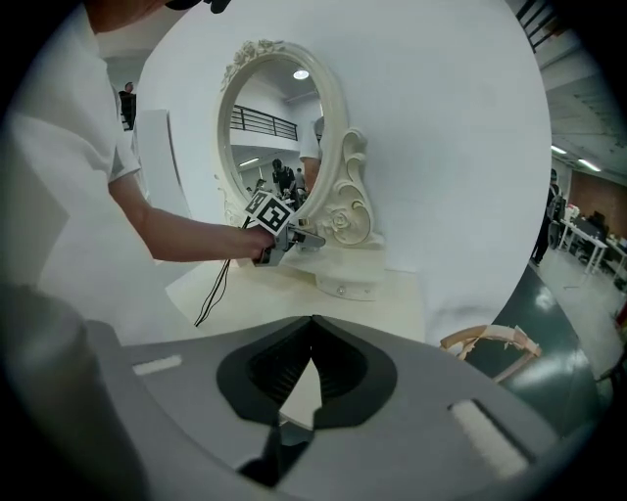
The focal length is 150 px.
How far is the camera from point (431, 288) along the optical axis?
0.418 m

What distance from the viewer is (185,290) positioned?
0.543 meters

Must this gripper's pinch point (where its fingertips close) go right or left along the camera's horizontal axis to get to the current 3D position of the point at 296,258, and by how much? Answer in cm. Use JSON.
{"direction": "left", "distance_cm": 4.6}

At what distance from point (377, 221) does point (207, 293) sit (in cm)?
68.6

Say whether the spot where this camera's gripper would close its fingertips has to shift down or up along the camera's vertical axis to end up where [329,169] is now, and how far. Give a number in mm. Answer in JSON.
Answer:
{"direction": "up", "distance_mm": 263}

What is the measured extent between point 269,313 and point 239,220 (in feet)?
1.525

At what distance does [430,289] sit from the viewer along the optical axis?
0.421m

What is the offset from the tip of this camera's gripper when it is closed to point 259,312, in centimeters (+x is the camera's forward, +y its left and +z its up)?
(30.6, 15.6, -14.4)

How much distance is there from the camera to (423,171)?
0.984ft

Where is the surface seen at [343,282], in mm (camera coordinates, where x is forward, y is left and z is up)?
(382, -82, -92)

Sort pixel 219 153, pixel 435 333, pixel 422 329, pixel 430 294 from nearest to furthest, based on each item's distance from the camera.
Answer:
1. pixel 422 329
2. pixel 435 333
3. pixel 430 294
4. pixel 219 153

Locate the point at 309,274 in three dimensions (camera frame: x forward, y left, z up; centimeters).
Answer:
(54.6, 1.4, -9.9)

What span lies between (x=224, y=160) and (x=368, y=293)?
752 millimetres

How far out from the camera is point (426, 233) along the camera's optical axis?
36.4 centimetres

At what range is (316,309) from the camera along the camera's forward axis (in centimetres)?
39.9

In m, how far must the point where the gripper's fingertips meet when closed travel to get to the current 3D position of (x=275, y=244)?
0.235

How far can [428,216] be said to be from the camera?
13.51 inches

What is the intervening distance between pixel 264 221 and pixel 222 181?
0.485 meters

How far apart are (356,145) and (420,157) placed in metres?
0.169

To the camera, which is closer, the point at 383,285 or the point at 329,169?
the point at 329,169

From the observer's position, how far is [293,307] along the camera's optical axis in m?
0.416

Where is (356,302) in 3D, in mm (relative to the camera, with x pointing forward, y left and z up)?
(396, -123, -157)

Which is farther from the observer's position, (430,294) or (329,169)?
(430,294)

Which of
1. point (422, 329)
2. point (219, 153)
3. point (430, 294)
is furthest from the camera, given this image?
point (219, 153)

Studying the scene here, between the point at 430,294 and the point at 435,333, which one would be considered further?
the point at 430,294

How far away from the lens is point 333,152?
1.112 feet

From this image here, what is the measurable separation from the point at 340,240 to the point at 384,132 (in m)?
0.327
